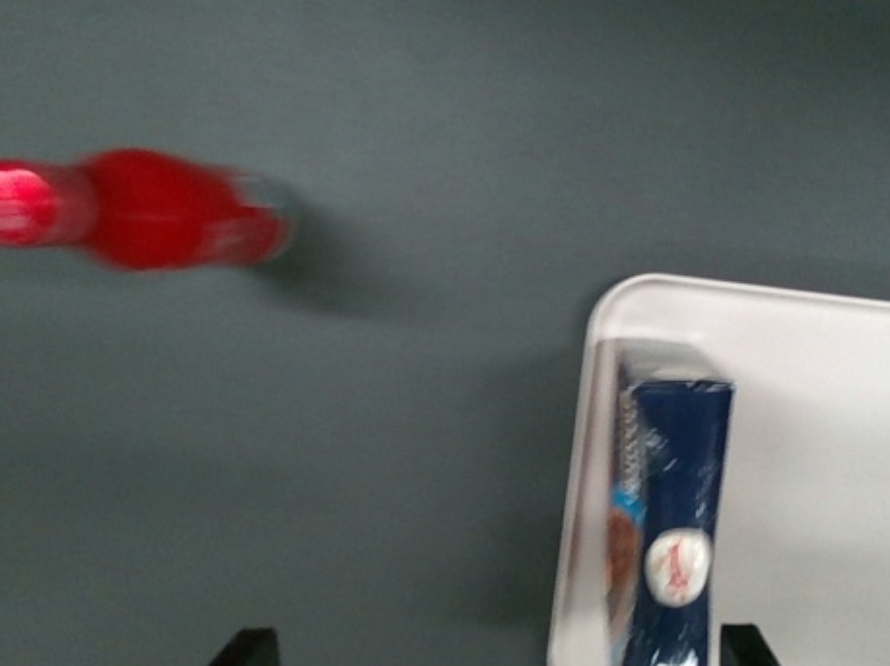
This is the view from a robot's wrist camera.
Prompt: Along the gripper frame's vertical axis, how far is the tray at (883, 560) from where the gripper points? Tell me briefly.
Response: You'd move 0.091 m down.

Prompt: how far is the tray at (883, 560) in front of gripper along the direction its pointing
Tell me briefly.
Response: Roughly 0.255 m ahead of the tips.

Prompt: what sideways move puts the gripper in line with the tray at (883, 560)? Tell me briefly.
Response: From here, 0.205 m right.

